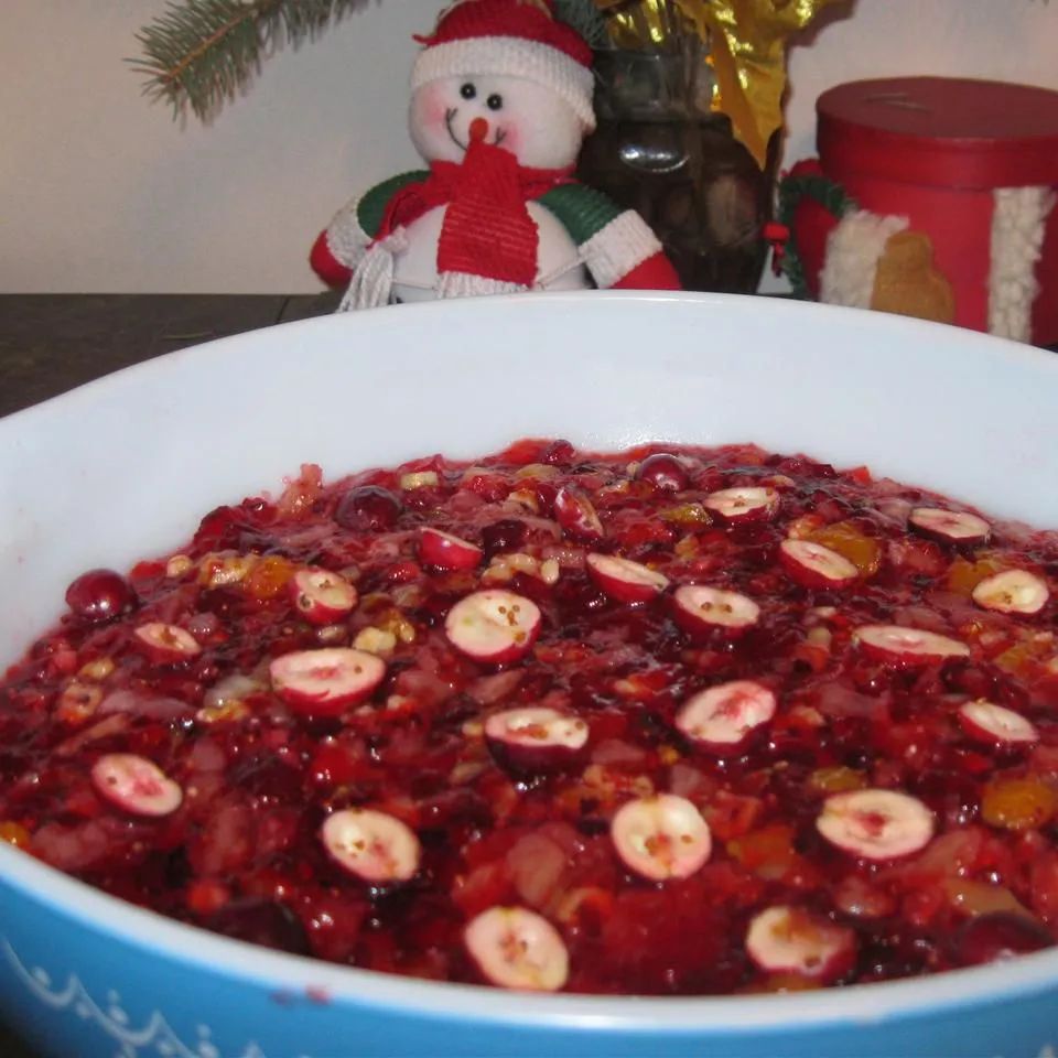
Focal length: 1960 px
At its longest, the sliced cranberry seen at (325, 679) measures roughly 2.3 cm.
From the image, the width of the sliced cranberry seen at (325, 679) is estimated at 1.4 cm.
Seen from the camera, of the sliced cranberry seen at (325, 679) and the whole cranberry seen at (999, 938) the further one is the sliced cranberry.
